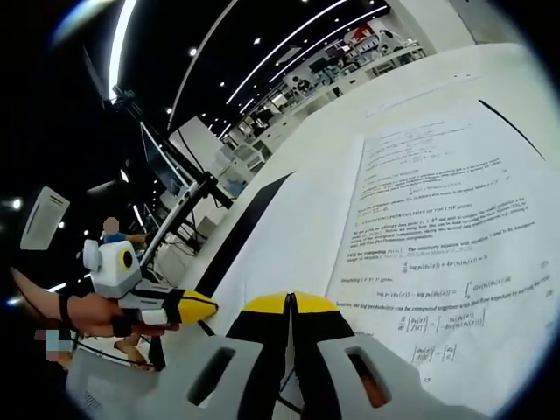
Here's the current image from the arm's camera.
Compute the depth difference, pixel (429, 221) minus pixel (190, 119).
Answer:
My estimate is -156.0 inches.
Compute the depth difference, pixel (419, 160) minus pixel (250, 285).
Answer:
My estimate is -2.2 inches.
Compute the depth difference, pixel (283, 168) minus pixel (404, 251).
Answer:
My estimate is 14.5 inches.
